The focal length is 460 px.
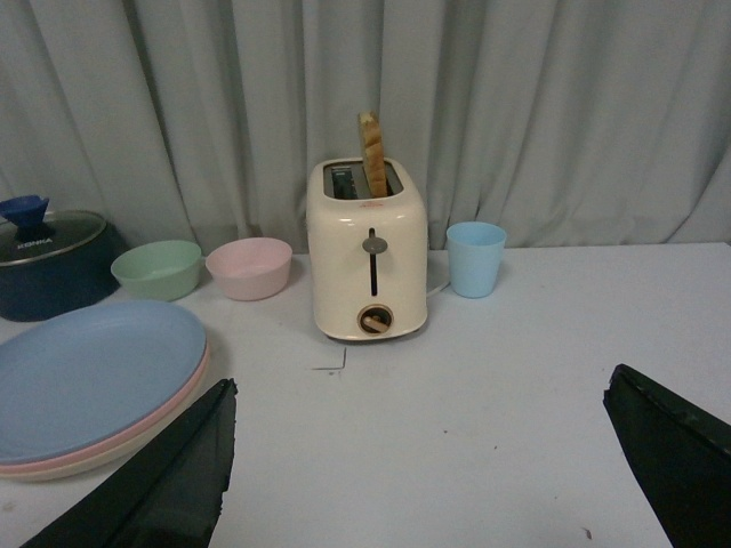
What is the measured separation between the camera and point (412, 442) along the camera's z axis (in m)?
0.401

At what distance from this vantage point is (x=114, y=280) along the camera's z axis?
2.112 feet

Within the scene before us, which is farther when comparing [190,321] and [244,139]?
[244,139]

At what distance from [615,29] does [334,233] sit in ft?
1.404

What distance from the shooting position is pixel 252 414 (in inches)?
17.09

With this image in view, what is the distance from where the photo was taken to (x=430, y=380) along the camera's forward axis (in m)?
0.470

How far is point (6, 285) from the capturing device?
549 millimetres

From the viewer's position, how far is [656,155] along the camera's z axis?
635 millimetres

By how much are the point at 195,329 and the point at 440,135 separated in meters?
0.401

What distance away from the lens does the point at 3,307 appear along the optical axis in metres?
0.574

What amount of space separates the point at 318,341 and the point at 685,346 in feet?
1.382

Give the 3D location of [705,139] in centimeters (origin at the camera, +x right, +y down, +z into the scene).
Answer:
(46.8, -19.3, 62.2)

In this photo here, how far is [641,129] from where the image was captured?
0.610m

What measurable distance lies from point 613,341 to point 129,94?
2.177 feet

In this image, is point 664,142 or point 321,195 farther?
point 664,142

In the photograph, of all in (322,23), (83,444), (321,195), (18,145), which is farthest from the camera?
(18,145)

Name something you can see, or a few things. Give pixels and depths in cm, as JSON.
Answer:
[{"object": "toaster", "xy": [368, 265], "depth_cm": 46.8}]

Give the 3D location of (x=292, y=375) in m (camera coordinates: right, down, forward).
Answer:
(-0.077, 0.101, 0.482)
